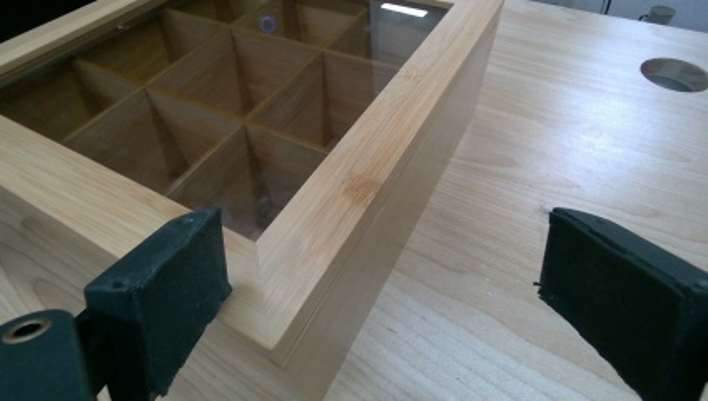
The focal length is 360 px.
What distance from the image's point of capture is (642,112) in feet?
0.888

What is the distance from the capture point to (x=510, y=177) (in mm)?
237

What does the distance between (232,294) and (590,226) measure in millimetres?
84

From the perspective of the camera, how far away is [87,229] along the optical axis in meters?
0.102

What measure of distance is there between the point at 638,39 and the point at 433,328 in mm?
345

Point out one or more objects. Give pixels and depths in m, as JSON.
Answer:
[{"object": "box", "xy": [376, 176], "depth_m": 0.122}]

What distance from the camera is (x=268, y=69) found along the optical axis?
0.771ft

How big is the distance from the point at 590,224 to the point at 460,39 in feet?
0.467

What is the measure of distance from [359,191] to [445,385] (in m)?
0.106

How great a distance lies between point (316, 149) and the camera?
0.155 m

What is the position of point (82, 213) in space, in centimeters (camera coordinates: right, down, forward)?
(-8.3, 0.4, 11.0)

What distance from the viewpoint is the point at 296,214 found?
11.9 centimetres

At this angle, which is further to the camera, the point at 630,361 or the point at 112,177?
the point at 112,177

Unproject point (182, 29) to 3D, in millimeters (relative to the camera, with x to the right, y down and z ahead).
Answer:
(-118, -119, 250)

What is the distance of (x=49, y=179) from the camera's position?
133mm

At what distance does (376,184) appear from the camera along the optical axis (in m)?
0.118

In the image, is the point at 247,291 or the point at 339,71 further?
the point at 339,71

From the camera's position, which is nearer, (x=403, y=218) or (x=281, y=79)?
(x=403, y=218)
